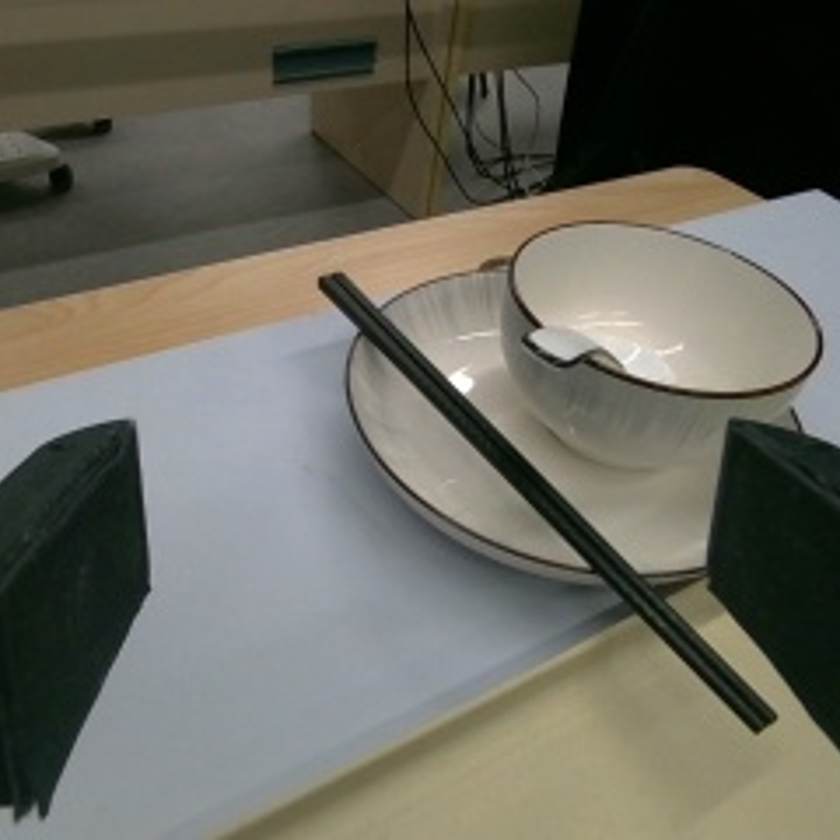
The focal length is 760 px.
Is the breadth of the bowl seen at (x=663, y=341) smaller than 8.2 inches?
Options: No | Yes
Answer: Yes
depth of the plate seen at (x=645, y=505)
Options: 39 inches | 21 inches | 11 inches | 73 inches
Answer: 11 inches
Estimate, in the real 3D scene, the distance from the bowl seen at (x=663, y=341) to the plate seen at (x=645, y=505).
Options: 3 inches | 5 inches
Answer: 3 inches
